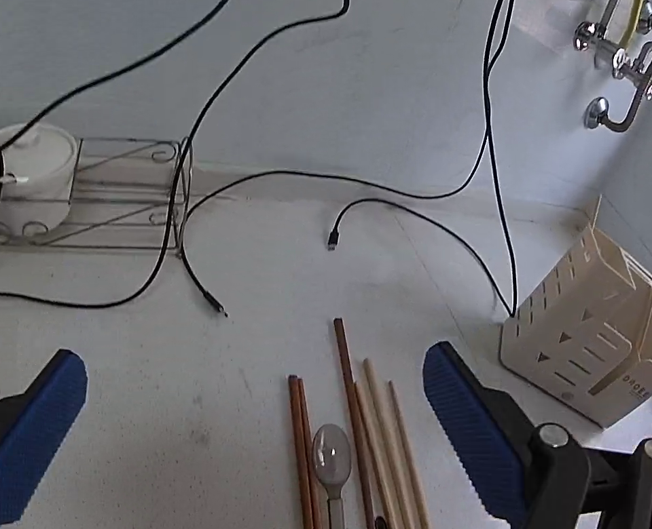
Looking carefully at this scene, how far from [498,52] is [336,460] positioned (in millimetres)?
480

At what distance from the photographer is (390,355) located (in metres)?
0.39

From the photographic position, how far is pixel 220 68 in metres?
0.36

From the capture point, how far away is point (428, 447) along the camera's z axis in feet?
1.10

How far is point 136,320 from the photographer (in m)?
0.32

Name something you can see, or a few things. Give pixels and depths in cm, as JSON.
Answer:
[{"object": "cream utensil holder", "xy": [596, 346], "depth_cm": 37.1}, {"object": "grey spoon", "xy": [333, 468], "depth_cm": 28.4}]

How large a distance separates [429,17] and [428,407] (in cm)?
39.2

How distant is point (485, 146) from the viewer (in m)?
0.56

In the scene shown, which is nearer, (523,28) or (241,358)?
(241,358)

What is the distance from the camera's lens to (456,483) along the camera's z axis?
0.32 metres

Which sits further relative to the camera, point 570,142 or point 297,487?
point 570,142

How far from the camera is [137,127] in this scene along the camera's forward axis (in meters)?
0.37

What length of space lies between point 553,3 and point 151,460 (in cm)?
64.5

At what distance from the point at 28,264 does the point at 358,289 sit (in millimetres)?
329

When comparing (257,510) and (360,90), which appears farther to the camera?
(360,90)

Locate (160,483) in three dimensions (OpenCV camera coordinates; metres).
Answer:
(-0.105, 0.151, 0.239)

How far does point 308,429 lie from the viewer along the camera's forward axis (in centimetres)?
30.8

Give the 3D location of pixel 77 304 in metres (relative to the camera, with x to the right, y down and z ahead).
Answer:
(-0.203, 0.036, 0.300)
